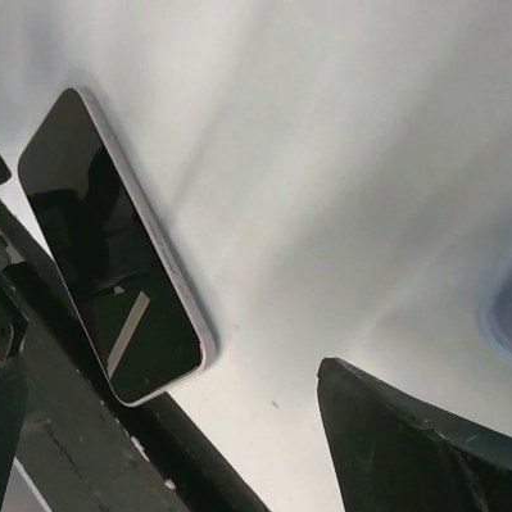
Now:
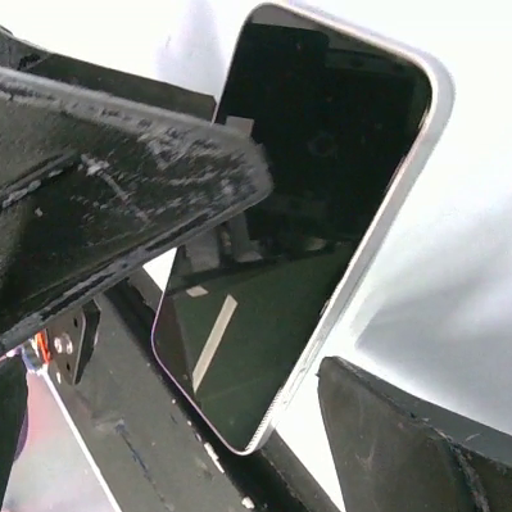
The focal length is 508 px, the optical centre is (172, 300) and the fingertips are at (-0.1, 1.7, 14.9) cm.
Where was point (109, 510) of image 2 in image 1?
[33, 501]
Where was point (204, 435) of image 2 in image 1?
[131, 430]
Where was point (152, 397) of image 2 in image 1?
[80, 398]
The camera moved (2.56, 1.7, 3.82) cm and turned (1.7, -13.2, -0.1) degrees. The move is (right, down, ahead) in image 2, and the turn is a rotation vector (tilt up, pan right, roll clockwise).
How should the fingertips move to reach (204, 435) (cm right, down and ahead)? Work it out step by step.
Same point in image 1: (131, 430)
Lens distortion: small
With the camera's turn undone = (131, 430) rotated by (-1.7, 13.2, 0.1) degrees = (249, 447)
Parallax in x = 249 − 204 = 45 px
Pixels from centre = 249 − 172 = 77 px
Depth = (focal length × move right − pixels from centre × move ahead) / parallax = (508 × 2.56 − 77 × 3.82) / 45 = (1300.48 − 294.14) / 45 = 1006.34 / 45 = 22.4 cm
Right of the camera = (x − centre x) × depth / focal length = (204 − 172) × 22.4 / 508 = 1.4 cm
Down from the camera = (y − centre y) × depth / focal length = (435 − 300) × 22.4 / 508 = 6.0 cm
Offset = (right, down, depth) − fingertips = (1.4, 6.0, 22.4) − (-0.1, 1.7, 14.9) = (1.5, 4.3, 7.5) cm
If I closed now, would that point be between the fingertips? no
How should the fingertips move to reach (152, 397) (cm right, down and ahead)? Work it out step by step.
Same point in image 1: (80, 398)
Lens distortion: small
With the camera's turn undone = (80, 398) rotated by (-1.7, 13.2, 0.1) degrees = (198, 412)
Parallax in x = 198 − 152 = 46 px
Pixels from centre = 198 − 172 = 26 px
Depth = (focal length × move right − pixels from centre × move ahead) / parallax = (508 × 2.56 − 26 × 3.82) / 46 = (1300.48 − 99.32) / 46 = 1201.16 / 46 = 26.1 cm
Right of the camera = (x − centre x) × depth / focal length = (152 − 172) × 26.1 / 508 = -1.0 cm
Down from the camera = (y − centre y) × depth / focal length = (397 − 300) × 26.1 / 508 = 5.0 cm
Offset = (right, down, depth) − fingertips = (-1.0, 5.0, 26.1) − (-0.1, 1.7, 14.9) = (-0.9, 3.3, 11.2) cm
If I closed now, would that point be between the fingertips? no
